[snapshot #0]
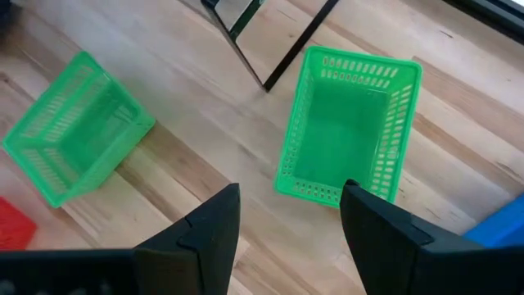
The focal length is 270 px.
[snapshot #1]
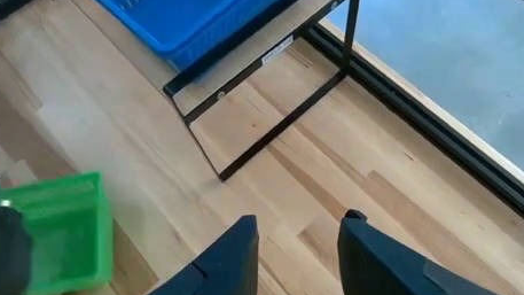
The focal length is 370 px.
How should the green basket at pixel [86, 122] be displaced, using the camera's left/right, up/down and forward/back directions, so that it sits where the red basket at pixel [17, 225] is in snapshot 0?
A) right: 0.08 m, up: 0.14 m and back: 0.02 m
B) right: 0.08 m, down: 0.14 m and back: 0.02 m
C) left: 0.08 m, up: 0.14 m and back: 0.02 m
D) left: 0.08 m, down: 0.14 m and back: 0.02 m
D
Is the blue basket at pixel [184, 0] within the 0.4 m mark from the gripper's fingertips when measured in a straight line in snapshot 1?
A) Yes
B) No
A
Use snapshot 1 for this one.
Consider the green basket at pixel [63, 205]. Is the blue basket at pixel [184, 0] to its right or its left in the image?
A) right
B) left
A
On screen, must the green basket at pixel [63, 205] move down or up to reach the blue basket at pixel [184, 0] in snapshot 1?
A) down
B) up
B
